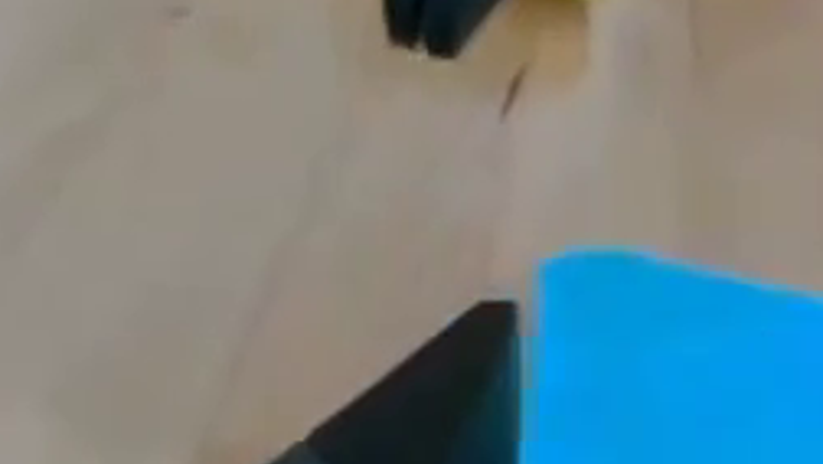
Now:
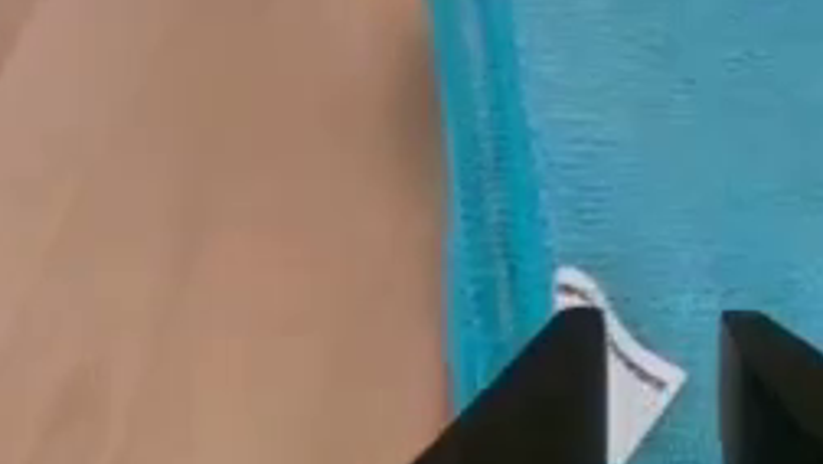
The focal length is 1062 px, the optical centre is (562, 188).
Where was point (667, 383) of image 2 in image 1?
out of view
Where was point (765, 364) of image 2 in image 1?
on the gripper
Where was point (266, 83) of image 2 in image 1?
out of view
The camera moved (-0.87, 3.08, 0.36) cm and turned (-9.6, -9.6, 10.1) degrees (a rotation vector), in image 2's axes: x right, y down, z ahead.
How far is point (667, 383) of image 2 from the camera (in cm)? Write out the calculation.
In image 1: out of view, so can't triangulate
Estimated depth: about 16.7 cm
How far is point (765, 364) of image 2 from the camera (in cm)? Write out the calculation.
In image 1: it moves with the camera, so can't triangulate
Estimated depth: about 9.1 cm
